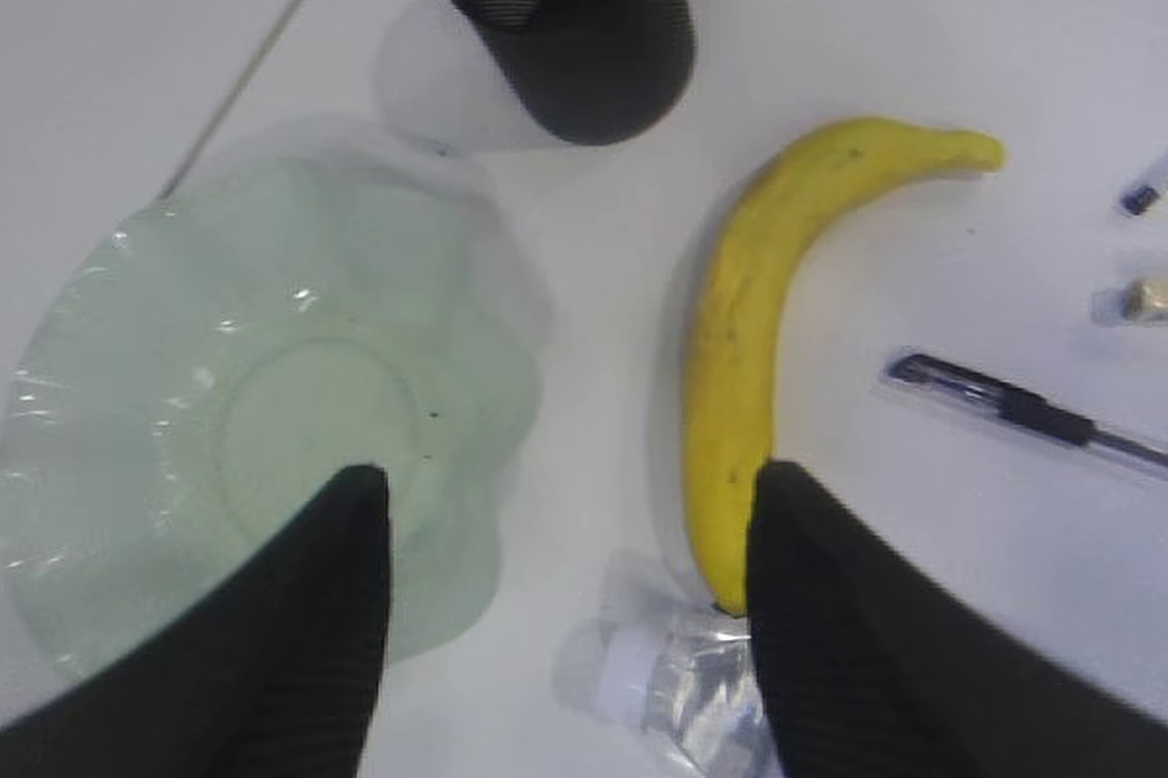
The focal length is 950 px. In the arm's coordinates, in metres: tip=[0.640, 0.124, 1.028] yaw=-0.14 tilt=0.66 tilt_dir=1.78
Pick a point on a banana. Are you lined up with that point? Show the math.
Banana: at (850, 162)
Where the gripper would land if lowered vertically: (723, 526)
Gap right in the picture ≈ 0.050 m
Gap up in the picture ≈ 0.129 m
Picture right, in the arm's axes = (cos(yaw), sin(yaw)) = (cos(-0.14), sin(-0.14)) = (0.990, -0.140)
Picture up, in the arm's axes = (-sin(yaw), cos(yaw)) = (0.140, 0.990)
Move = gap right · picture right + gap up · picture up = 0.050 · (0.990, -0.140) + 0.129 · (0.140, 0.990) = (0.068, 0.121) m
Goal = tip + move = (0.640, 0.124) + (0.068, 0.121) = (0.708, 0.245) m
Length of the move = √(0.068² + 0.121²) = 0.139 m
Lined up (within 0.02 m)? 0.139 ≥ 0.02, so no
